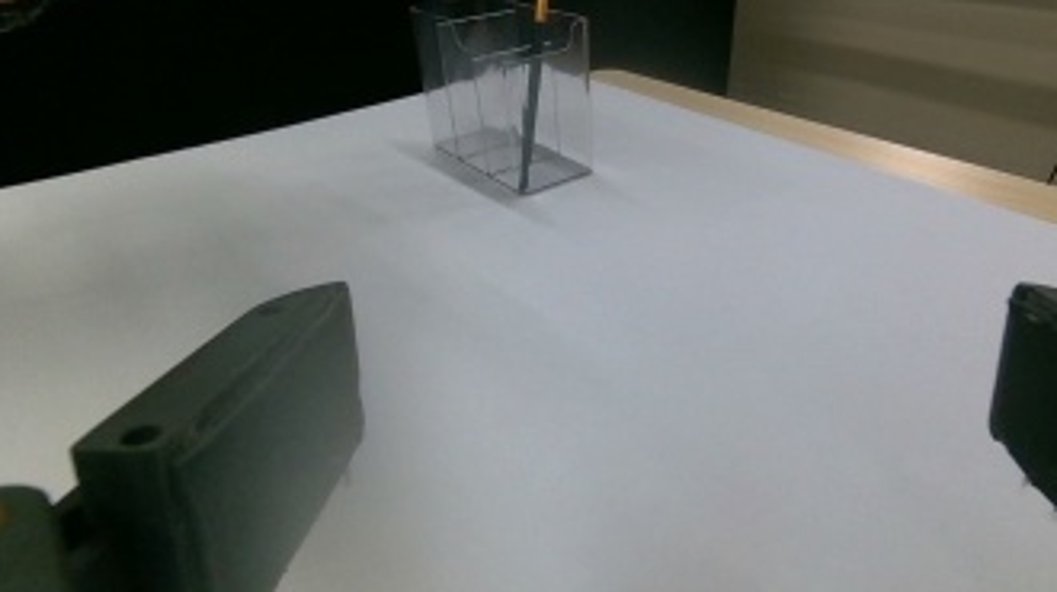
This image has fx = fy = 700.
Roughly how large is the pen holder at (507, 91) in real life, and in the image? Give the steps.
Physical size ≈ 13.2 cm
Opposite edges: (500, 3), (509, 194)
Size in the image = √((509 − 500)² + (194 − 3)²) = 191 px
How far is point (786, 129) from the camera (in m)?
0.571
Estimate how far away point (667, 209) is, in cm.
42.0
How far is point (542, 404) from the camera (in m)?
0.274
